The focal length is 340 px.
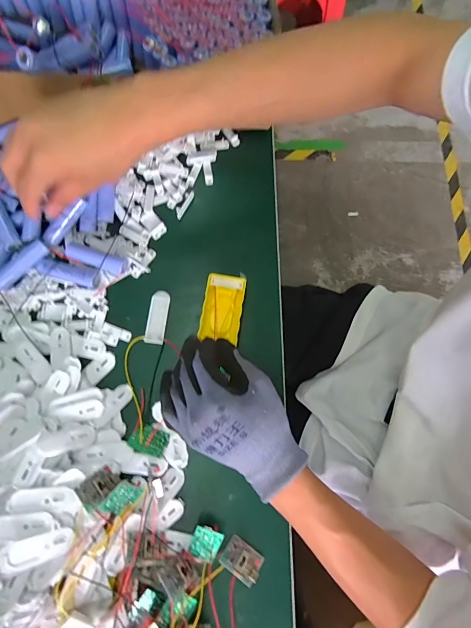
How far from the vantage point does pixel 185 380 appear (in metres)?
0.31

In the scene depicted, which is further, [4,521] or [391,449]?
[391,449]

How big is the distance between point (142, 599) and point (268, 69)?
458 millimetres

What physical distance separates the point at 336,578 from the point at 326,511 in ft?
0.24

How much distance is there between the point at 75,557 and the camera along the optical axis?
284mm

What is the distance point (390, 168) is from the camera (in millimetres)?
1300

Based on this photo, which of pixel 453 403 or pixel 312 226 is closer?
pixel 453 403

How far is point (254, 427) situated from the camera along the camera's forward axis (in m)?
0.29

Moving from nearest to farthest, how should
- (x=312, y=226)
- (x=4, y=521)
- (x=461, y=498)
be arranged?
(x=4, y=521)
(x=461, y=498)
(x=312, y=226)

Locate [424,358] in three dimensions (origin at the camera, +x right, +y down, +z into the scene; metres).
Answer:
(0.189, 0.045, 0.341)

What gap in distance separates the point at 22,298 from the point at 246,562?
348 millimetres

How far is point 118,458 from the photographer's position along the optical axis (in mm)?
330

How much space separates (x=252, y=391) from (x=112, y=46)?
44.4 cm

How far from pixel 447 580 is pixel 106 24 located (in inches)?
27.70

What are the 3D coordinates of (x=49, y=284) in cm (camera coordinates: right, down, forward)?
(-20.2, -3.3, 36.9)

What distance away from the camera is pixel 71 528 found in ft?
0.95

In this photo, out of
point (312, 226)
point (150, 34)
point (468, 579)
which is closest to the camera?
point (468, 579)

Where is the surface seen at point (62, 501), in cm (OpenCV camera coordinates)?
(-14.9, 16.1, 29.2)

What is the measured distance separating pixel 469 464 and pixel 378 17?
0.41 metres

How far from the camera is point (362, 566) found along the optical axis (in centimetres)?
29.7

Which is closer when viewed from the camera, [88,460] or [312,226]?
[88,460]

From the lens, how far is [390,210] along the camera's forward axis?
1.28 metres

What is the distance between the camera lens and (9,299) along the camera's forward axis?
36.4 cm
